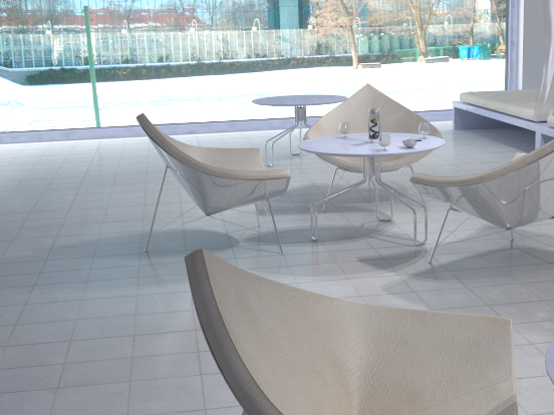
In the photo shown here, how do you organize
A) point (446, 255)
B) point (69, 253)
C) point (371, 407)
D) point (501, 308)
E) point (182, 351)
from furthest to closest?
point (69, 253) → point (446, 255) → point (501, 308) → point (182, 351) → point (371, 407)

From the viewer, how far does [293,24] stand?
1128cm

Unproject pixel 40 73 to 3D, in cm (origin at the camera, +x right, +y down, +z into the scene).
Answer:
(-289, -164, 1102)

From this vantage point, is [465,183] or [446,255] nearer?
[465,183]

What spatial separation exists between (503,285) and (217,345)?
2.58 m

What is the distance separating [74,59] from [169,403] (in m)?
8.69

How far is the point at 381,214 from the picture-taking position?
5.59m

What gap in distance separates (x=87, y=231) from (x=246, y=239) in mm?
1036

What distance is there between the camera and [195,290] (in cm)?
189

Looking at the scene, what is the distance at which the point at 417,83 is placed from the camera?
38.2 feet

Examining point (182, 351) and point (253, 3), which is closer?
point (182, 351)

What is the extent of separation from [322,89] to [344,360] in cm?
947

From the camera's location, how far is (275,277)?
4.34m

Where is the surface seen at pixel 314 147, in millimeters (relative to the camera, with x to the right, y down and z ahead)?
(206, -326, 4852)

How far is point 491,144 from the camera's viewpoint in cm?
823

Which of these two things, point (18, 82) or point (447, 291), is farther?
point (18, 82)

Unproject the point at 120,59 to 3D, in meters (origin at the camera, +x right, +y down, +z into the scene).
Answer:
(-1.93, -1.83, 11.11)

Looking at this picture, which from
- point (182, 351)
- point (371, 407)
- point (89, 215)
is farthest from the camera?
point (89, 215)

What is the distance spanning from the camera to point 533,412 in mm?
2780

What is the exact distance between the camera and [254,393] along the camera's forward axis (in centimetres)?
167

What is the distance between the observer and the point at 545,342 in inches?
132

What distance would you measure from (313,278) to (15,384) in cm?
159

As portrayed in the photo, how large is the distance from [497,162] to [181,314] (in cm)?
415
